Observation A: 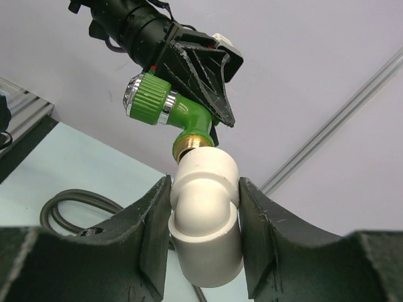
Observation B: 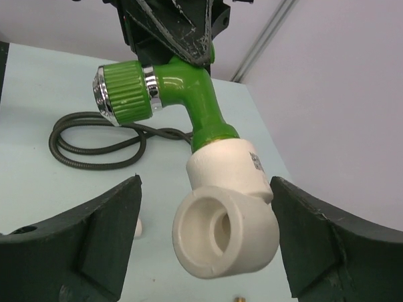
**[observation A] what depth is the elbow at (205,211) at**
Approximately 120 mm.

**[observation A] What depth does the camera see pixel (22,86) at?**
It's roughly 718 mm from the lens.

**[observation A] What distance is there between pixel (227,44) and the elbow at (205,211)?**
Roughly 269 mm in a straight line.

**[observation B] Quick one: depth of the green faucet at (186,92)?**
I'd say 158 mm.

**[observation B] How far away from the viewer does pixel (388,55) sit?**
Somewhere near 536 mm.

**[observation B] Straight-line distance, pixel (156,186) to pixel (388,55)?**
I'd say 561 mm.

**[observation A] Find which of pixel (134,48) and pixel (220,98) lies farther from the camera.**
Pixel (134,48) is the more distant one.

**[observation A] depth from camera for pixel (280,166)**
Approximately 890 mm.

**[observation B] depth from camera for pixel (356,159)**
The camera is 593 mm from pixel (356,159).

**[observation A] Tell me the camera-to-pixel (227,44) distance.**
332 mm from the camera.

